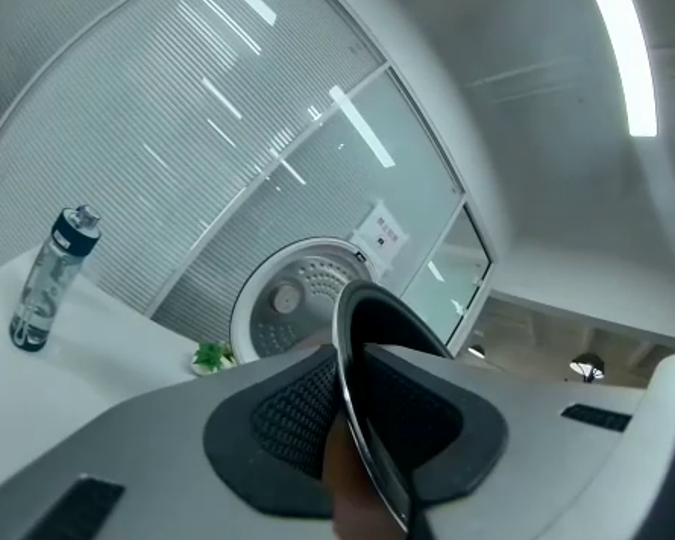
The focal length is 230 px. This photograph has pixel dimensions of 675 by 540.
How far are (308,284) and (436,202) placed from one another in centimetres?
139.6

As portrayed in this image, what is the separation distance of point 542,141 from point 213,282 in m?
2.649

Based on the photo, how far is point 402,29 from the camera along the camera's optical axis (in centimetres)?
99.2

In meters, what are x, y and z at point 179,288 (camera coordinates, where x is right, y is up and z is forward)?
(-0.657, -0.096, 0.873)

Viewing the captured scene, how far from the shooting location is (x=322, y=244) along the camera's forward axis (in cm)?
33.7

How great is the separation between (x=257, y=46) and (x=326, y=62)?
1.179 ft

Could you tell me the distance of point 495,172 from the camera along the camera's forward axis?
5.706 ft

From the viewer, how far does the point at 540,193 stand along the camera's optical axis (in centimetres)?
183.4

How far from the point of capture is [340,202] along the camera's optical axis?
1.124 metres

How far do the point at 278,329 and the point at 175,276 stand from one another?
75.8 cm

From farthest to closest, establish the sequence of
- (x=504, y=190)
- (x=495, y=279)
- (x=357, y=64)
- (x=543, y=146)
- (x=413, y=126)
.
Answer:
(x=495, y=279)
(x=504, y=190)
(x=543, y=146)
(x=413, y=126)
(x=357, y=64)

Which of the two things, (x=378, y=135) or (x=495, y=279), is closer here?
(x=378, y=135)

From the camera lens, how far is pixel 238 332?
0.984 feet

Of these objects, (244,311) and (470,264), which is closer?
(244,311)

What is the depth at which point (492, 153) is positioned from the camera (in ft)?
5.479

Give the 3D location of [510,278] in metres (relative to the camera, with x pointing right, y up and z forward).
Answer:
(1.754, -0.138, 2.019)

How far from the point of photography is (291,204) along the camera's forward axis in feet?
3.315

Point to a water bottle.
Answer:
(50,278)
